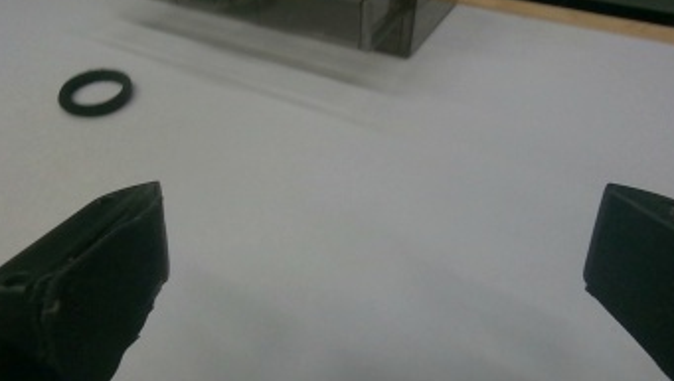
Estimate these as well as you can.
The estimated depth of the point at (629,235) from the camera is 78 millimeters.
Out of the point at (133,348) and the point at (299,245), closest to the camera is the point at (133,348).
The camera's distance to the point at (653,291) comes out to 75 millimeters.
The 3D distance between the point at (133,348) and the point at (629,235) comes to 157 millimeters.
